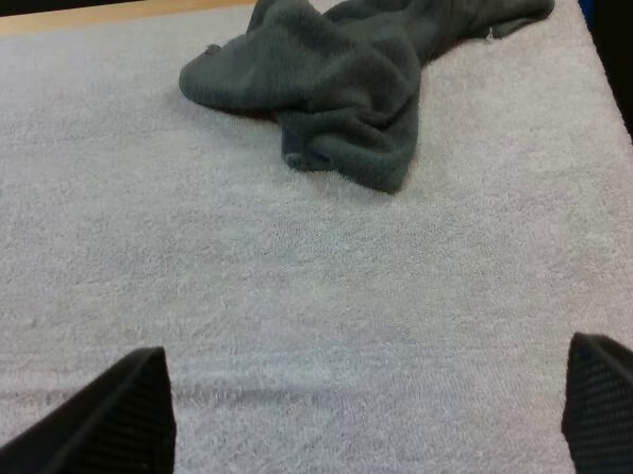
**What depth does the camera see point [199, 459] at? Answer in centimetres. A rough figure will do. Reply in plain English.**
The z-distance from the camera to point [199, 459] is 35 cm.

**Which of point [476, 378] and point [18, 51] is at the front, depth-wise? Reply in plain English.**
Between point [476, 378] and point [18, 51], the one that comes first in depth is point [476, 378].

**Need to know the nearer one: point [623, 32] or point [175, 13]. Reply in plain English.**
Checking point [623, 32] against point [175, 13], the one with less depth is point [175, 13].

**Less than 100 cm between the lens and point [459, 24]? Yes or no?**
yes

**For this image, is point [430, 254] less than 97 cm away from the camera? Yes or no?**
yes

